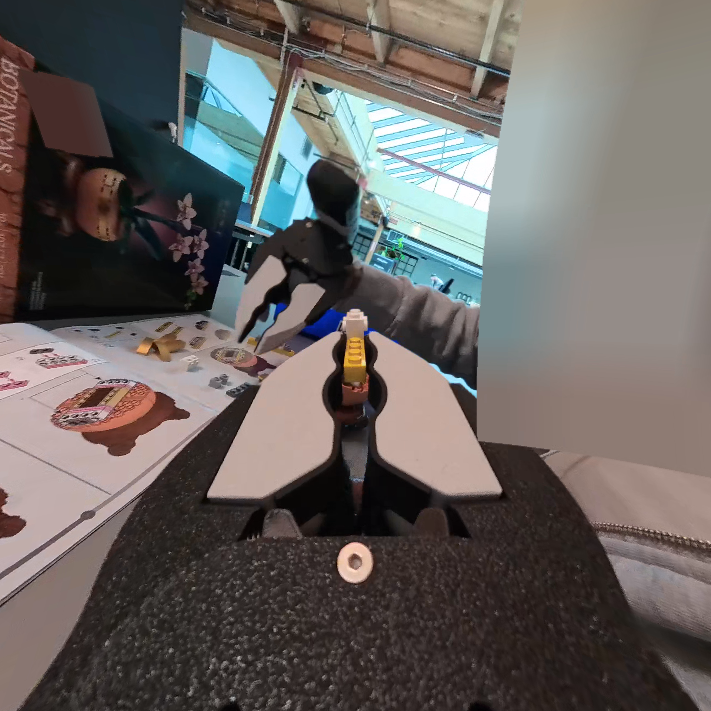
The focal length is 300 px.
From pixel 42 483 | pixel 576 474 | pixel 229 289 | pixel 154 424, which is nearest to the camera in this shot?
pixel 42 483

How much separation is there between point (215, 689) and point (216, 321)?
44.8cm

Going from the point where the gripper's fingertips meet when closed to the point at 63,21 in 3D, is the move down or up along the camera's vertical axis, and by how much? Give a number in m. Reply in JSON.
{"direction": "up", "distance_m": 0.323}

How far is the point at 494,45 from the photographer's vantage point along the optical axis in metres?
3.138

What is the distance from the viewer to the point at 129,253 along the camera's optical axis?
0.308 metres

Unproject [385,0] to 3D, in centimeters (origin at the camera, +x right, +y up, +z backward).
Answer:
(30.8, 367.2, -308.6)

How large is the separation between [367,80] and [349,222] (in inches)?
192.23

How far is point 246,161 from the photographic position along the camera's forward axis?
4.998 meters

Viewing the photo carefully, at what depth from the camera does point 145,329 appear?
0.326 meters

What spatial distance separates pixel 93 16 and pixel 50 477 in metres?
0.475

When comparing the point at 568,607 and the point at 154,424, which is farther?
the point at 154,424

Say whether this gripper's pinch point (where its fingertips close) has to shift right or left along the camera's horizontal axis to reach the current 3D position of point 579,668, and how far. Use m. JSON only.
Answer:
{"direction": "right", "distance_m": 0.029}

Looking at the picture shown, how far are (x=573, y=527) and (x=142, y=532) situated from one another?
3.29 inches

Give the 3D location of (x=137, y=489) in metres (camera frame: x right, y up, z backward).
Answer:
(-0.114, -0.070, -0.156)

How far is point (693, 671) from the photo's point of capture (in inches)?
4.44

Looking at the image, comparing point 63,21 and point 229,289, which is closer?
point 63,21

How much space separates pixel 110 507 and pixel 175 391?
0.111m

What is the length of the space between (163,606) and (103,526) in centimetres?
12.9

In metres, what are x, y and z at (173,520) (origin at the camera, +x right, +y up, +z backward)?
(-0.037, -0.033, -0.060)

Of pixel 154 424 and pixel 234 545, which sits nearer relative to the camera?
pixel 234 545

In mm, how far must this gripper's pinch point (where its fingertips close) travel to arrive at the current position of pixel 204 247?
351

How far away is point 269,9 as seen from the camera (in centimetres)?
371.7

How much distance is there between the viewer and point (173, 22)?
0.404m

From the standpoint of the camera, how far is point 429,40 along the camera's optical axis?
3.397 m

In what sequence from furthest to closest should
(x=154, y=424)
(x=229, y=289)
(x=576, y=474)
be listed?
(x=229, y=289) → (x=576, y=474) → (x=154, y=424)

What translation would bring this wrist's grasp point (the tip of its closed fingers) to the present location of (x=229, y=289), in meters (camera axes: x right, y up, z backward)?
(-0.279, 0.138, -0.517)

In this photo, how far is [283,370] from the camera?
0.102m
